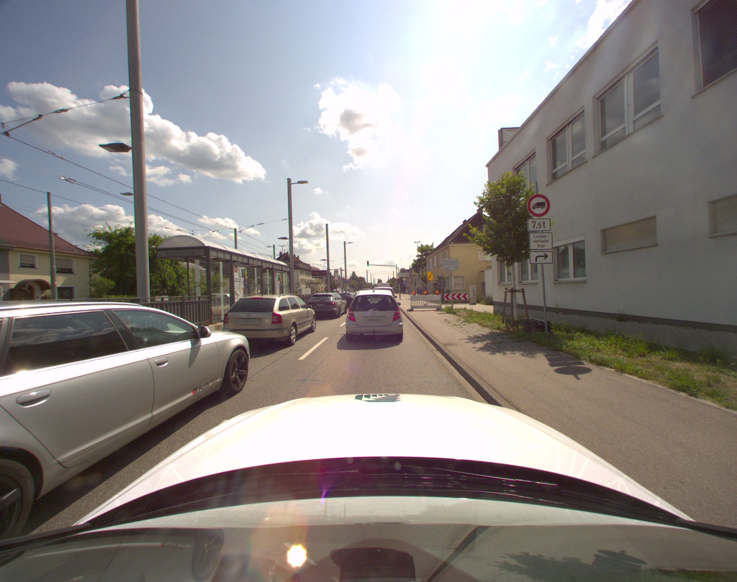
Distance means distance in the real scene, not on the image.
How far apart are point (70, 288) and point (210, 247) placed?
32538mm

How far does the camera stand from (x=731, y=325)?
656 cm

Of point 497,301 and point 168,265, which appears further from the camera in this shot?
point 168,265

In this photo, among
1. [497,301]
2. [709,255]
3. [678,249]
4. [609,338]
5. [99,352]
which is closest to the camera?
[99,352]

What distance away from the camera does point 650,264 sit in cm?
844

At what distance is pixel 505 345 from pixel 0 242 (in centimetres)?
3876

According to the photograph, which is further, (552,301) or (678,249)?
(552,301)

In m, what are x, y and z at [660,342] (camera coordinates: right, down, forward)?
(6.06, 1.11, 5.81)

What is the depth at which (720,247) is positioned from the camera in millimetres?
6704

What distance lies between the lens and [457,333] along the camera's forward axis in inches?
339

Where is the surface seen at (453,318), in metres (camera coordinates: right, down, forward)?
(3.71, 1.34, 12.87)

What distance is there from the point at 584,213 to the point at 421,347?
9149 millimetres

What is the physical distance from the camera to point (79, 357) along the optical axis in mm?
2412

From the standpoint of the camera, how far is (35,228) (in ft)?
91.6

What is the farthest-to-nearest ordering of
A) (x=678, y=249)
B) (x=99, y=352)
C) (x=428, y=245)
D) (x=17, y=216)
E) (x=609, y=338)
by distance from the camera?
1. (x=428, y=245)
2. (x=17, y=216)
3. (x=678, y=249)
4. (x=609, y=338)
5. (x=99, y=352)

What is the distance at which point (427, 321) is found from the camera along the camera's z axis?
12.2 metres

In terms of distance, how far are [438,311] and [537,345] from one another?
1083cm

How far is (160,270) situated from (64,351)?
128ft

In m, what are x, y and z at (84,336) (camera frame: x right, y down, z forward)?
(-2.52, 0.41, 2.40)

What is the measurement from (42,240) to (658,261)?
4542cm

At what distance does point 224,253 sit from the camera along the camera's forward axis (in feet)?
33.5

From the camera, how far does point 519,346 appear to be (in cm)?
642

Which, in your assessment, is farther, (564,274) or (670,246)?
(564,274)
